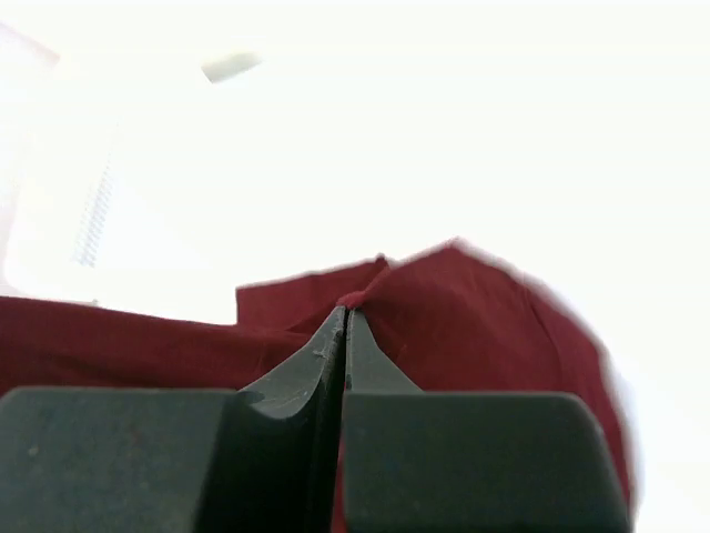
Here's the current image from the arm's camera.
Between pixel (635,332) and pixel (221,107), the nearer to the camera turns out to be pixel (635,332).
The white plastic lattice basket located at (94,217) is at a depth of 670 mm.
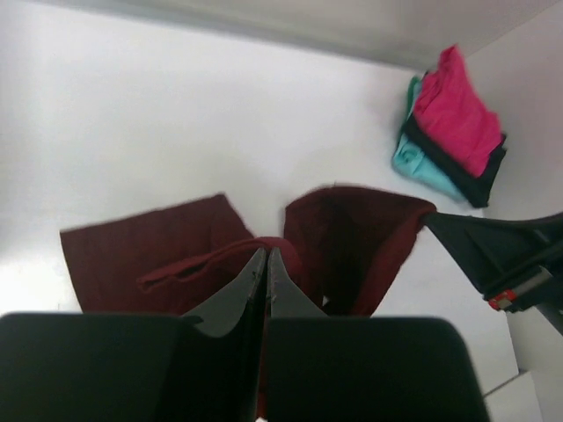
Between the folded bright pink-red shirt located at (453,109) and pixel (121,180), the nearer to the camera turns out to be pixel (121,180).
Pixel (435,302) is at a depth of 664 mm.
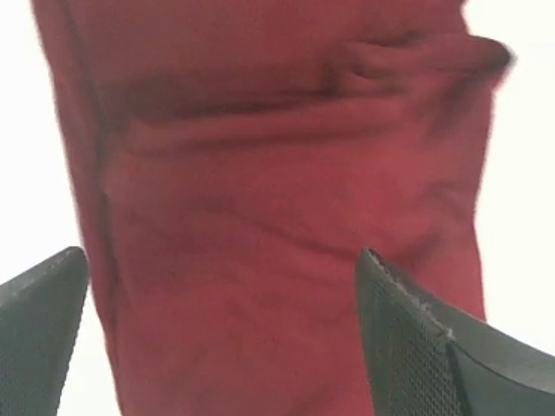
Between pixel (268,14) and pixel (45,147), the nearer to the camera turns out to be pixel (45,147).
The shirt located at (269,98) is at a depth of 271 mm.
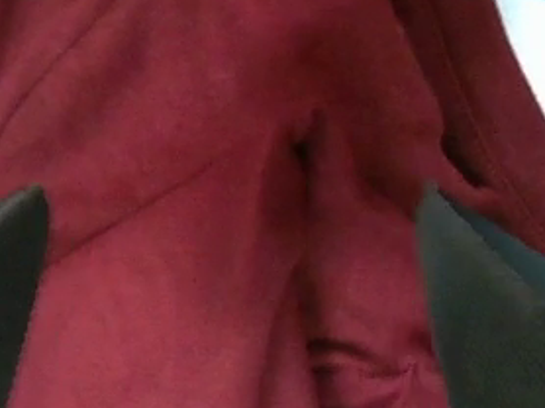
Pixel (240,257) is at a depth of 209 mm.
